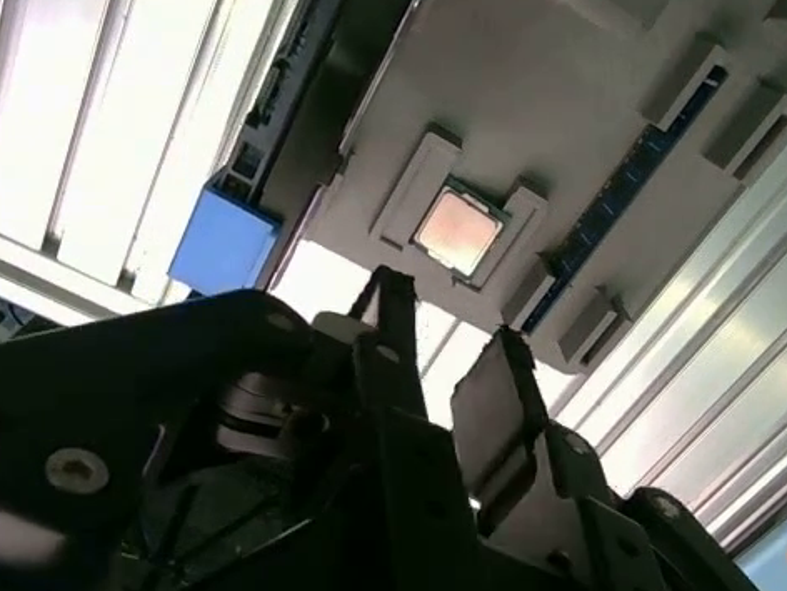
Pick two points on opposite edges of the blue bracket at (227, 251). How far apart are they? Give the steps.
Physical span ≈ 2.0 cm
Opposite edges: (185, 231), (260, 267)
Span in pixels = √((260 − 185)² + (267 − 231)²) = 83 px
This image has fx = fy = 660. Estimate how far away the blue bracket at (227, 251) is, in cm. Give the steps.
Depth = focal length × physical span / span in pixels = 660 × 2.0 / 83 = 15.9 cm
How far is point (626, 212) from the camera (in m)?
0.31
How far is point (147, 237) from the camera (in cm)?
33.4
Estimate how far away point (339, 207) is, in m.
0.31
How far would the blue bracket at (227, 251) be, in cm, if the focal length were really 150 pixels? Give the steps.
Depth = focal length × physical span / span in pixels = 150 × 2.0 / 83 = 3.6 cm
